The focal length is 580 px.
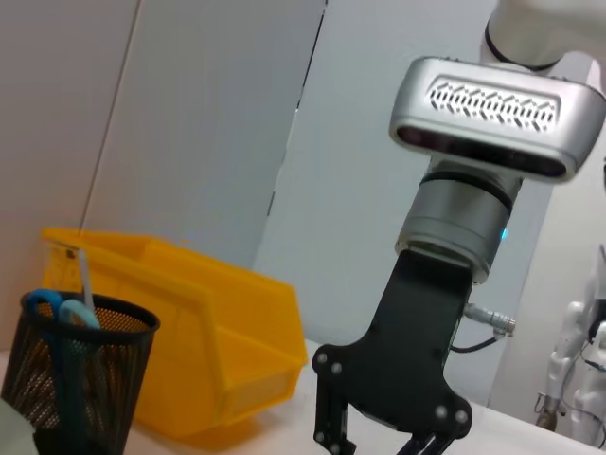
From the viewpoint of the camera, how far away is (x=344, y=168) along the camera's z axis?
89.1 cm

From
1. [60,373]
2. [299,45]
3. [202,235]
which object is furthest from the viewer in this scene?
[299,45]

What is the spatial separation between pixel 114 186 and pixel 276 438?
0.980 feet

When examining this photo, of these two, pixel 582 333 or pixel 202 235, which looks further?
pixel 582 333

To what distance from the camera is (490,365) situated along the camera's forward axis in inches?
31.93

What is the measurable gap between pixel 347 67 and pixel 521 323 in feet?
5.670

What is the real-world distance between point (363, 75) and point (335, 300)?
1.140ft

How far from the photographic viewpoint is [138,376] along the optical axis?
0.350 meters

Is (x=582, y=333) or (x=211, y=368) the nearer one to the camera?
(x=211, y=368)

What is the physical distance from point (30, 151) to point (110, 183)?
0.343 feet

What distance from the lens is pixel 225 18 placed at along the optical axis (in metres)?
0.689

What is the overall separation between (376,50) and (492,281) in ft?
1.257

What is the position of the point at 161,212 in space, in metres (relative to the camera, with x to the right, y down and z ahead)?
(-0.159, -0.020, 0.681)

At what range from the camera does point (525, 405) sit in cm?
227.0

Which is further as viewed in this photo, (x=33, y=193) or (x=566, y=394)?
(x=566, y=394)

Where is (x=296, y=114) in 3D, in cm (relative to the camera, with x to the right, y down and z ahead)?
(0.0, -18.5, 92.0)

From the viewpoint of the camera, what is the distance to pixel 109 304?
0.393 metres

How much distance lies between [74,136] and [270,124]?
370 millimetres

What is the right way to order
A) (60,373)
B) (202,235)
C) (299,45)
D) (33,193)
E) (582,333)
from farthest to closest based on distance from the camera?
(582,333) > (299,45) > (202,235) > (33,193) > (60,373)

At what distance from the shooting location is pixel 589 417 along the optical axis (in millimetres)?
1634

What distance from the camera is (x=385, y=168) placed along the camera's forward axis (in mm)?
869

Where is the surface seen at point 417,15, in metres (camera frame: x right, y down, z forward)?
(0.178, -0.317, 0.861)

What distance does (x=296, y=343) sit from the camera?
533mm
